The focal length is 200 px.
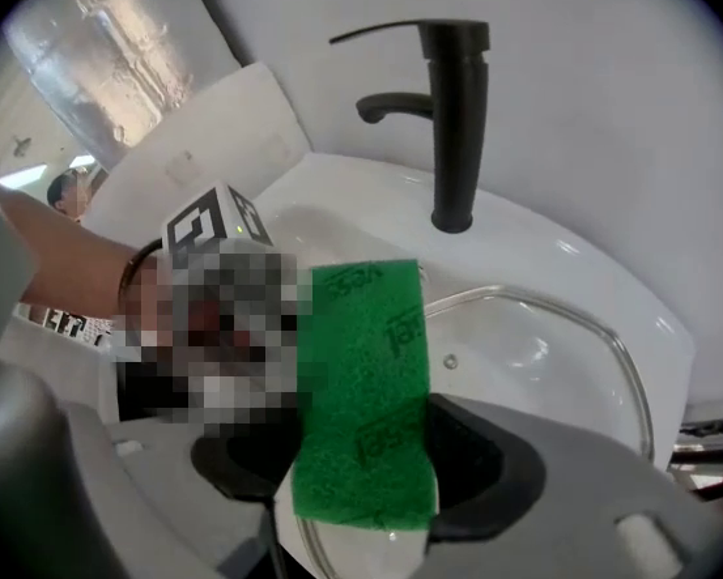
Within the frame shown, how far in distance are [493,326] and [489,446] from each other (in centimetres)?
13.3

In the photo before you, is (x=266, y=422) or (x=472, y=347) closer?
(x=266, y=422)

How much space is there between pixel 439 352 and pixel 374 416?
3.60 inches

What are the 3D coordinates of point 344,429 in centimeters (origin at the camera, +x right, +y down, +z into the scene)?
(-0.8, 6.5, 8.0)

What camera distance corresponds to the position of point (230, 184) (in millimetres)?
343

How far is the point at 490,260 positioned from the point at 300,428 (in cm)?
19.8

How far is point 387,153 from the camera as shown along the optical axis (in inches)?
10.76

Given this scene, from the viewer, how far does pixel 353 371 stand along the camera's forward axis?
0.087 m

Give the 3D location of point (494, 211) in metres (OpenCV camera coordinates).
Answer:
(0.147, -0.088, 0.186)

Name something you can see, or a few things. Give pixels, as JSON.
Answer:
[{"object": "lid", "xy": [553, 366]}]

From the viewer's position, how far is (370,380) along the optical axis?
0.086 metres

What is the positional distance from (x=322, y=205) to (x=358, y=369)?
10.37 inches

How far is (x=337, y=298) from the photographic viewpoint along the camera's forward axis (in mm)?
96

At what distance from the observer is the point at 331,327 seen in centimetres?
9.3

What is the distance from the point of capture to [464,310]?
6.23 inches

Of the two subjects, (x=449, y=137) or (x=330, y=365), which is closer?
(x=330, y=365)

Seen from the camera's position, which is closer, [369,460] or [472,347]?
[369,460]

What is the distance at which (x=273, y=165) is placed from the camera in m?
0.378
